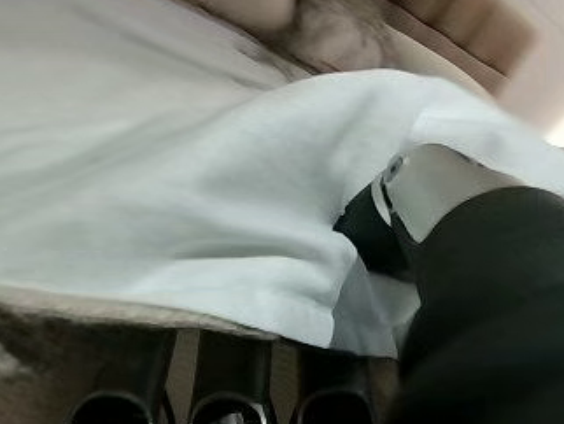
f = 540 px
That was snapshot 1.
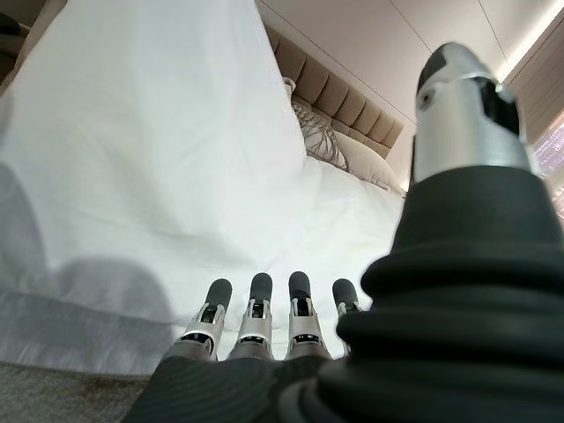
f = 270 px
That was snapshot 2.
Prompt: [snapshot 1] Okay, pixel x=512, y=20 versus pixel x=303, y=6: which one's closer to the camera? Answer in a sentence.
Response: From the camera's viewpoint, the closer of pixel x=512, y=20 and pixel x=303, y=6 is pixel x=303, y=6.

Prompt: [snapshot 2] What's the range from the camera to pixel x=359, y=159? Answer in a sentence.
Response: The depth of pixel x=359, y=159 is 1.645 metres.

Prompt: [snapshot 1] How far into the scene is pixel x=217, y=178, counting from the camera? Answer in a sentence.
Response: The camera is separated from pixel x=217, y=178 by 0.108 metres.

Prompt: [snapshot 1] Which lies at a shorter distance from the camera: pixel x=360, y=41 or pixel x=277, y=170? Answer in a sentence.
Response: Weighing pixel x=360, y=41 against pixel x=277, y=170 for camera distance, the nearer is pixel x=277, y=170.

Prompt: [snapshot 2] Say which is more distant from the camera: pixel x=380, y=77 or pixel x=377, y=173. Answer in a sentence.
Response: Seen from the camera, of pixel x=380, y=77 and pixel x=377, y=173 the further one is pixel x=380, y=77.

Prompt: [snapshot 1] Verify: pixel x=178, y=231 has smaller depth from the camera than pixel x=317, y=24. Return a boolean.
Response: true

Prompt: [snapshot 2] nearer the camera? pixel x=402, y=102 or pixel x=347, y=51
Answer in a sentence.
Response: Pixel x=402, y=102 and pixel x=347, y=51 differ in depth, and the closer of them is pixel x=347, y=51.

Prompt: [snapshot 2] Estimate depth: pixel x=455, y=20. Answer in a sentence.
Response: The distance between the lens and pixel x=455, y=20 is 1.943 metres.

